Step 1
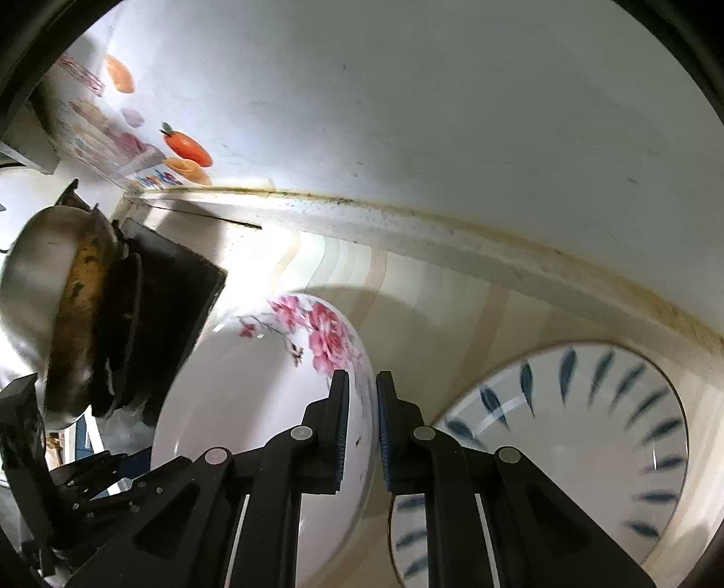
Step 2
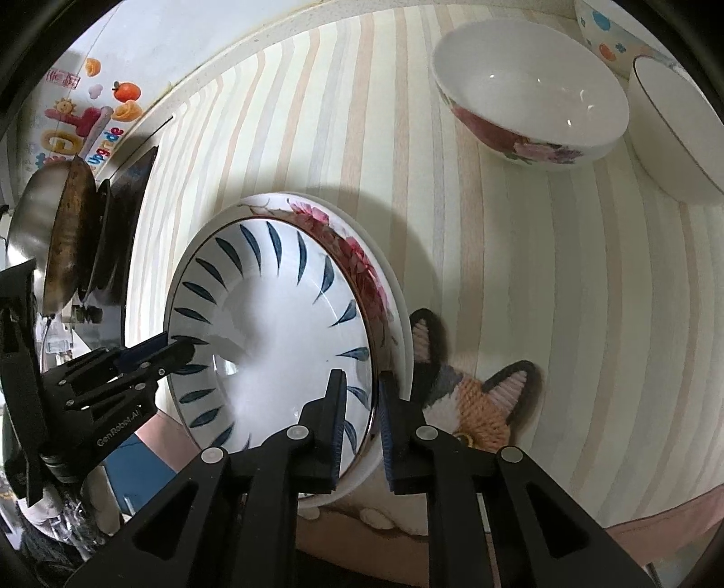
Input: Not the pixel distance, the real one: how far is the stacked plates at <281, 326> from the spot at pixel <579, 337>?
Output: 19.2 centimetres
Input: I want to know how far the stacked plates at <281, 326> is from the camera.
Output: 17.6 centimetres
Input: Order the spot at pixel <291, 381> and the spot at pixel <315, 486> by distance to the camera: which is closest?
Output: the spot at pixel <315, 486>
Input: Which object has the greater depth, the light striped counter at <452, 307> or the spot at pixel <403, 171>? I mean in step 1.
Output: the light striped counter at <452, 307>
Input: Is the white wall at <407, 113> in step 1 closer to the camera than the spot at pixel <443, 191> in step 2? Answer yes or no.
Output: yes
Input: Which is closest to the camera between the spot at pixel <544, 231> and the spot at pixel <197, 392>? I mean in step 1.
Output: the spot at pixel <544, 231>
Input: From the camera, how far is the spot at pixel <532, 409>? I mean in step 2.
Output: 14.3 centimetres
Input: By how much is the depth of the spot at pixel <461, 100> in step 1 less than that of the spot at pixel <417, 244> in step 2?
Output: 10.0 centimetres
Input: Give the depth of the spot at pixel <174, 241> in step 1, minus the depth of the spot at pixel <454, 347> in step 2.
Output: 18.8 centimetres
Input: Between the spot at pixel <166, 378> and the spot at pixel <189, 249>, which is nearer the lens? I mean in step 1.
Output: the spot at pixel <166, 378>
